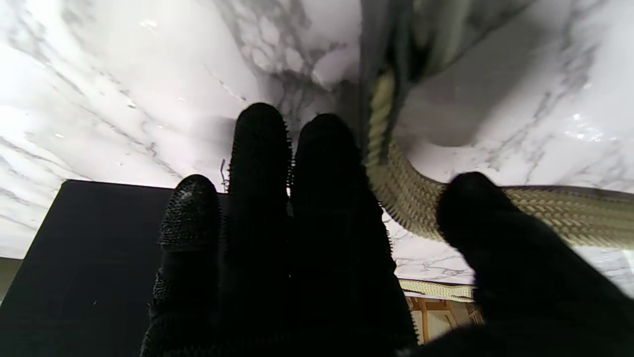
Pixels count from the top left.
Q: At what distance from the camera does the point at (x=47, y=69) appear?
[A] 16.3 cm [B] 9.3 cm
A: [B] 9.3 cm
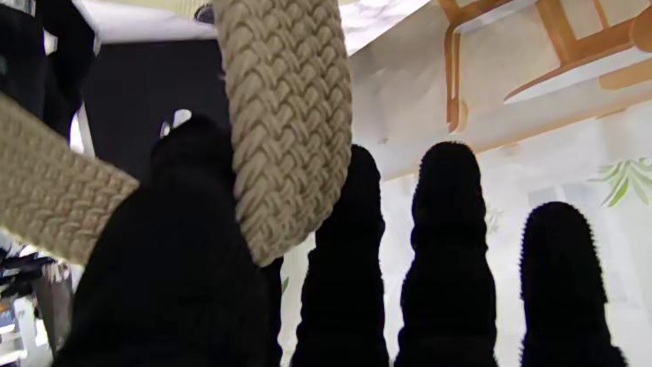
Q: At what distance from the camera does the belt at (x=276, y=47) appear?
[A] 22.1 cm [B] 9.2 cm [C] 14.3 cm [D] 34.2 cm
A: [B] 9.2 cm
